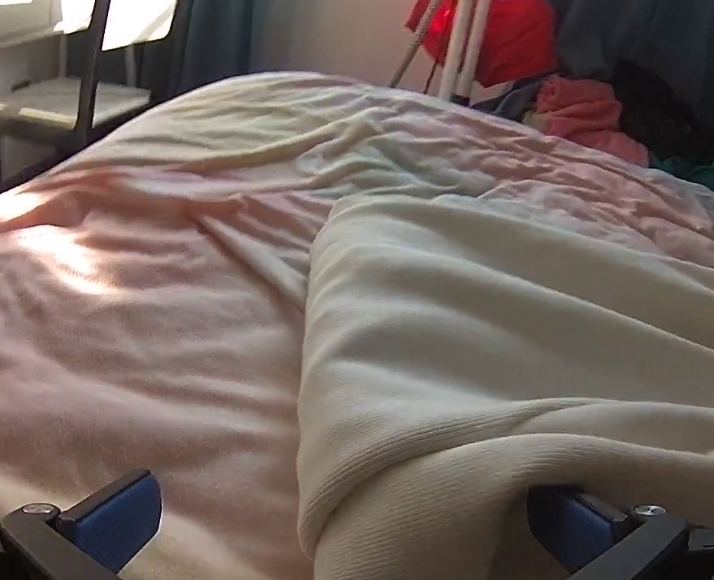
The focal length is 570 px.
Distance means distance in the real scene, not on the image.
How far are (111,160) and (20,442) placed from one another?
32.2 cm

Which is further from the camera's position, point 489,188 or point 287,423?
point 489,188

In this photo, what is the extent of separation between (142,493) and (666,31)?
188.6 centimetres

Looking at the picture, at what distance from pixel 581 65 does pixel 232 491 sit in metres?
1.67

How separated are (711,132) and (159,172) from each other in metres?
1.48

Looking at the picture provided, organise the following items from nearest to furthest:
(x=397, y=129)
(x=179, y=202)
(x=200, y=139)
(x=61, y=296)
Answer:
(x=61, y=296) < (x=179, y=202) < (x=200, y=139) < (x=397, y=129)

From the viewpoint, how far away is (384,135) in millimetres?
598

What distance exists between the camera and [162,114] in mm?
594

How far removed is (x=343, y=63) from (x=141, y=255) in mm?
1622

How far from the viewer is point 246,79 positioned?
684mm

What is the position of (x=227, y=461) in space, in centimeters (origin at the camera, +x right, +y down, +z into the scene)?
(-5.1, 6.7, 21.4)

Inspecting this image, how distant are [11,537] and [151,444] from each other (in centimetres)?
13.4

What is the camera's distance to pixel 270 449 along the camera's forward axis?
0.23 m

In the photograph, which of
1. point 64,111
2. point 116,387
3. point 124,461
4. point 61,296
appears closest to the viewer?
point 124,461

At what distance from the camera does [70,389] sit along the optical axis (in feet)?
0.72

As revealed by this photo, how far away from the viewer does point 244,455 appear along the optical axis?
218 mm

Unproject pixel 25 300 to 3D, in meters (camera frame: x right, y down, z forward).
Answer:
(-0.173, 0.002, 0.263)

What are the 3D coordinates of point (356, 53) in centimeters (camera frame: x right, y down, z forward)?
(0.1, -77.3, 174.8)

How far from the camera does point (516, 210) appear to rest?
54.4 centimetres

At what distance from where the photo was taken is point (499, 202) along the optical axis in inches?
21.73

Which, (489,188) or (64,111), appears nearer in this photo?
(489,188)

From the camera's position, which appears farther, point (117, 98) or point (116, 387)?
point (117, 98)

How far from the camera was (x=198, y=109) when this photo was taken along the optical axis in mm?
590
